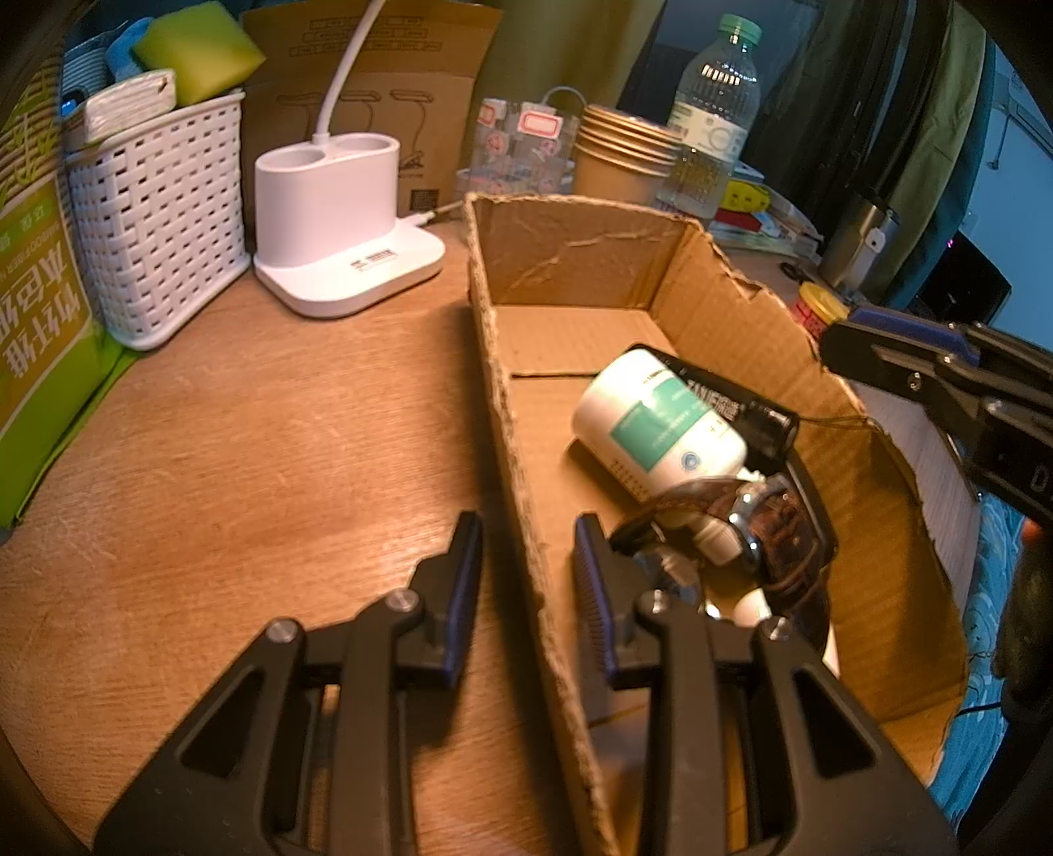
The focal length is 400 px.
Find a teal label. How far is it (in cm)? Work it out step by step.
Pixel: (652, 426)
Edges: (639, 402), (678, 440)
Size in the image = √((678 - 639)² + (440 - 402)²) = 54 px
Actual size ≈ 1.7 cm
Depth = focal length · actual size / size in the image = 400 · 1.7 / 54 = 12.6 cm
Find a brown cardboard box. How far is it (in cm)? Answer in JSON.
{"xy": [422, 84], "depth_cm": 18.6}
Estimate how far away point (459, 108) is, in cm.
21.1
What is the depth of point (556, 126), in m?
0.185
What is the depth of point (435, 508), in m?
0.134
